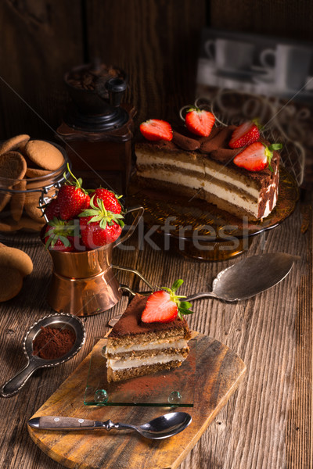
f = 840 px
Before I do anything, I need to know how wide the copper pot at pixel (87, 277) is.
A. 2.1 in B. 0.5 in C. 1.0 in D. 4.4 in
D. 4.4 in
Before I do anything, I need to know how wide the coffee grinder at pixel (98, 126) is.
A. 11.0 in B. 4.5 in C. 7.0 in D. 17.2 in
B. 4.5 in
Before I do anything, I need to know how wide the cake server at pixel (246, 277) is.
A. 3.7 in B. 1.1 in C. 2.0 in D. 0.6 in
C. 2.0 in
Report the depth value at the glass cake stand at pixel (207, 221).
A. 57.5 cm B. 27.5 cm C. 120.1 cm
C. 120.1 cm
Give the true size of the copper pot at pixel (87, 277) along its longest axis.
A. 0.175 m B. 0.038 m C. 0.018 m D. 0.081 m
A. 0.175 m
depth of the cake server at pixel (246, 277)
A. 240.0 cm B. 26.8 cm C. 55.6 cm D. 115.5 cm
D. 115.5 cm
